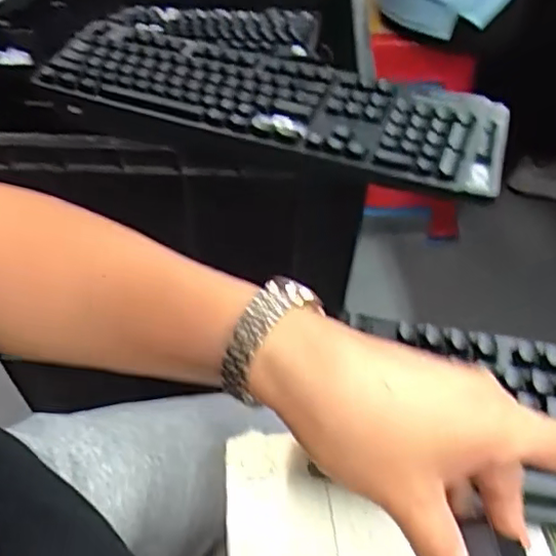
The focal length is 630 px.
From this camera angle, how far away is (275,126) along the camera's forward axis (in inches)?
23.94

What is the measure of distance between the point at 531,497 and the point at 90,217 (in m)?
0.32

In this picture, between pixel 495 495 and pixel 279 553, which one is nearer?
pixel 495 495

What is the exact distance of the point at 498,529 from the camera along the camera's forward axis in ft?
0.91

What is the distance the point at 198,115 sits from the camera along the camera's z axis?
23.65 inches

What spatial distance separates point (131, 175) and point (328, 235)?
0.22m

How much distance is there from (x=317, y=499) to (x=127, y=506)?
0.560 ft

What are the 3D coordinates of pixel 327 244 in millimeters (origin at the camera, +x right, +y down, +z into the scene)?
(53, -35, 679)

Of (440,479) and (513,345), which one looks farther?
(513,345)

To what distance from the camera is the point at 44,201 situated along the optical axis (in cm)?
32.4

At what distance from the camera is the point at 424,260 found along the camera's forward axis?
197.9 cm

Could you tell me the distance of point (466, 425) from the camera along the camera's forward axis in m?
0.25

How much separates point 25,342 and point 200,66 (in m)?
0.43

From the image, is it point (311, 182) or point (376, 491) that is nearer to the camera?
point (376, 491)

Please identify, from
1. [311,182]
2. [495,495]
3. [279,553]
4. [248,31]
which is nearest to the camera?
[495,495]

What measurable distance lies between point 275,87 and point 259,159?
7.3cm

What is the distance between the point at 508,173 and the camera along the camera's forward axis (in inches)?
65.82

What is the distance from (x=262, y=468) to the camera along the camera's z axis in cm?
44.2

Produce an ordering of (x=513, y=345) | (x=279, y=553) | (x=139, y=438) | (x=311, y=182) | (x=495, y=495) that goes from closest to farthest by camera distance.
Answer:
(x=495, y=495)
(x=279, y=553)
(x=513, y=345)
(x=139, y=438)
(x=311, y=182)

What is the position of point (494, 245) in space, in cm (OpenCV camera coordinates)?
(64.8, -9.5, 191.2)

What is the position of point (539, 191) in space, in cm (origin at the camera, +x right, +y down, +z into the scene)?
(69.9, -23.1, 172.3)

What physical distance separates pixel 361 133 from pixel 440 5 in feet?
2.37

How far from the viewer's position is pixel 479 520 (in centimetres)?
27.9
